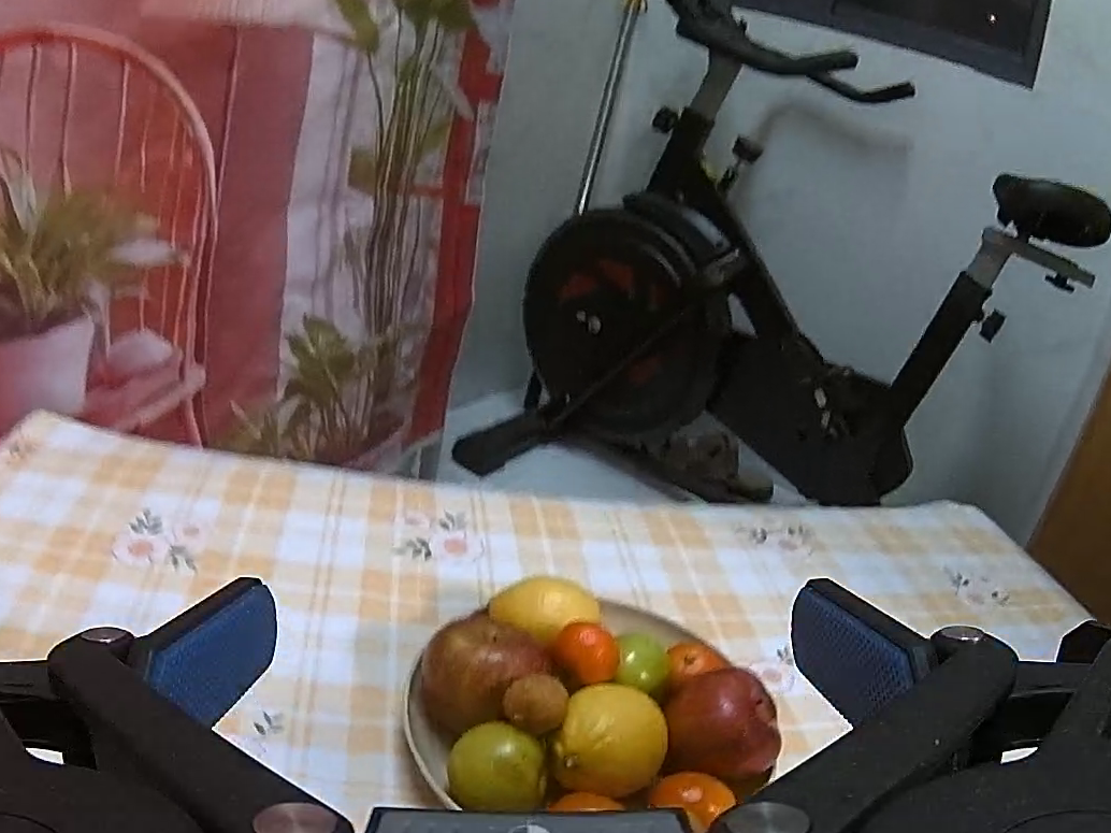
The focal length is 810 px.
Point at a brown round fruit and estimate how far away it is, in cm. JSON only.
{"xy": [478, 656], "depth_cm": 37.1}
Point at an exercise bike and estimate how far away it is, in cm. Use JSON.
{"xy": [639, 350], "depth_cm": 154.9}
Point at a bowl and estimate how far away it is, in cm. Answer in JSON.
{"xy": [430, 748], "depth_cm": 36.1}
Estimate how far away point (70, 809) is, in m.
0.055
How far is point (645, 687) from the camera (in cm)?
40.5
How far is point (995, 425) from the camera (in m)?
1.402
